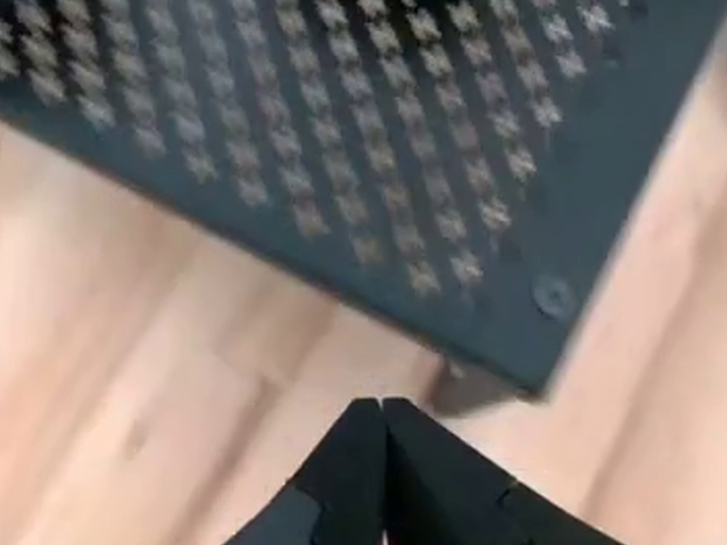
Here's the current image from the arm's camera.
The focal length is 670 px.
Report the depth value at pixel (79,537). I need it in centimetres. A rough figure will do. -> 27 cm
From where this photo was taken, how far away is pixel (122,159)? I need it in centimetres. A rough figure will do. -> 17 cm
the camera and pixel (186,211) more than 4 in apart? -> yes
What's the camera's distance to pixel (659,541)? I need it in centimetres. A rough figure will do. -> 28 cm
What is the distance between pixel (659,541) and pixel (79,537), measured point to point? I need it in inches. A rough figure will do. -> 10 in
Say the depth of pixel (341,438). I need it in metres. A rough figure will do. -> 0.09 m
